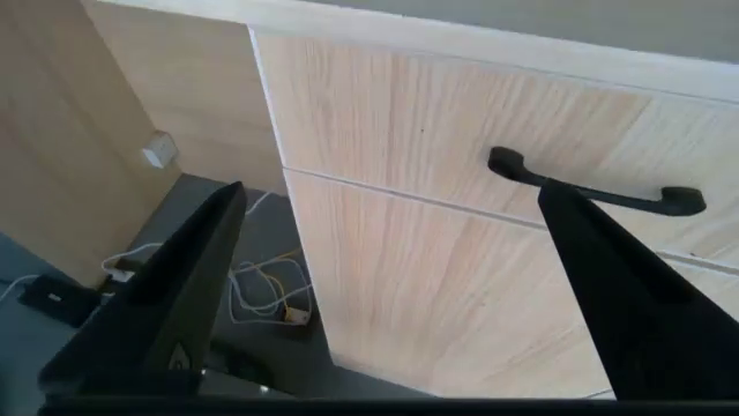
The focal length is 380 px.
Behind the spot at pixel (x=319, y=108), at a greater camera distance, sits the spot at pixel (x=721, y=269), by 5.7 centimeters.
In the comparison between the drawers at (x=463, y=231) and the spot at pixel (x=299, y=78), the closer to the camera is the spot at pixel (x=299, y=78).
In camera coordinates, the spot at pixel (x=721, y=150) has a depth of 21.8 centimeters.
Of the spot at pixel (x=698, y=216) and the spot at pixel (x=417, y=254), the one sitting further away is the spot at pixel (x=417, y=254).
